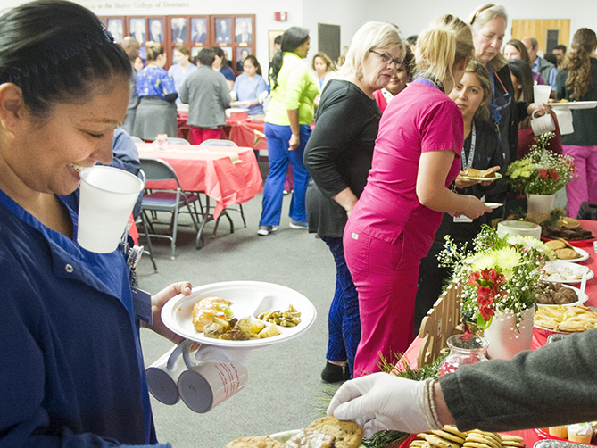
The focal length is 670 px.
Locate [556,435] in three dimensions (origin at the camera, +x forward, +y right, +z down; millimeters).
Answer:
(1421, 563, 464)

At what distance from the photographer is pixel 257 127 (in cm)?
844

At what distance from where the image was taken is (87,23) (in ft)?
3.28

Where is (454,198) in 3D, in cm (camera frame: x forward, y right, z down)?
(238, 56, -9)

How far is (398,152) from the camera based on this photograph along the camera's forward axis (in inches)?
93.0

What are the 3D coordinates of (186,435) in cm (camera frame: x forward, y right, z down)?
(287, -46, 88)

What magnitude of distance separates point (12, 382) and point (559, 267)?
2160 mm

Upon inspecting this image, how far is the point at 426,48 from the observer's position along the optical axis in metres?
2.40

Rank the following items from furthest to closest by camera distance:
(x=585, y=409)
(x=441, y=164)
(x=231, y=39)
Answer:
1. (x=231, y=39)
2. (x=441, y=164)
3. (x=585, y=409)

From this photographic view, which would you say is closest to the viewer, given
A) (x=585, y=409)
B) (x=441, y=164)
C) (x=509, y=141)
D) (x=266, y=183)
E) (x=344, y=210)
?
(x=585, y=409)

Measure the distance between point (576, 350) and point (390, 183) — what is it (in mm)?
1424

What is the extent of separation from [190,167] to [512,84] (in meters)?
2.77

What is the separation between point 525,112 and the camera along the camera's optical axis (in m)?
3.84

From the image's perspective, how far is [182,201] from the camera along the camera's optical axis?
540 cm

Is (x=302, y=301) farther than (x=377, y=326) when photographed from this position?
No

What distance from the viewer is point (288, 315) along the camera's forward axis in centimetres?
162

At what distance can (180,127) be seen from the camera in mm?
8866

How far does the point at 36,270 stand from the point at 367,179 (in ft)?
6.44

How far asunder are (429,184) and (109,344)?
1.45 meters

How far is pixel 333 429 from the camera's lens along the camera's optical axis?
1.19 m

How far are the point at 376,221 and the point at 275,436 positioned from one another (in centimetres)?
134

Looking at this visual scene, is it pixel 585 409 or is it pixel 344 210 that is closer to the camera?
pixel 585 409

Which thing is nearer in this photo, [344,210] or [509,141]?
[344,210]
